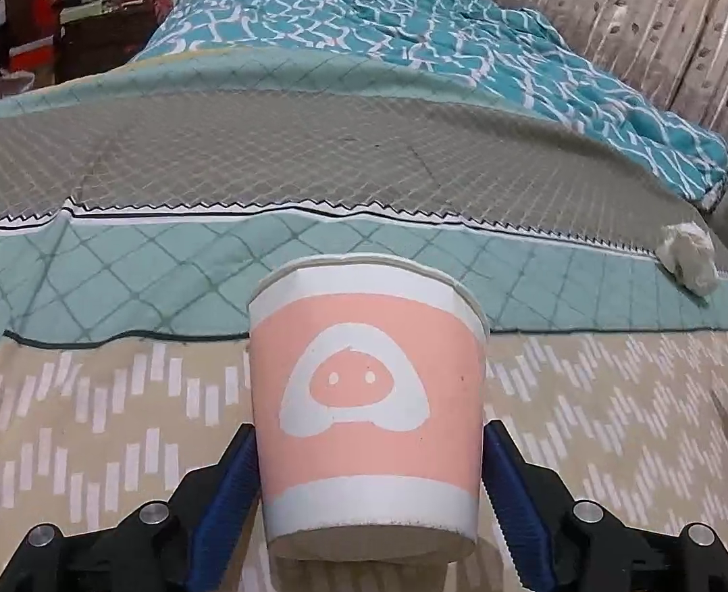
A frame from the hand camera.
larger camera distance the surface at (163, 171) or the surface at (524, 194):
The surface at (524, 194).
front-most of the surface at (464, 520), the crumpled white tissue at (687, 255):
The surface at (464, 520).
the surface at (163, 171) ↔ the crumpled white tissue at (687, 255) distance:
396 millimeters.
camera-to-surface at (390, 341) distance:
104 millimeters.
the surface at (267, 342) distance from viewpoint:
115 millimeters.
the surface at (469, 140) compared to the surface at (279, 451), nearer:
The surface at (279, 451).
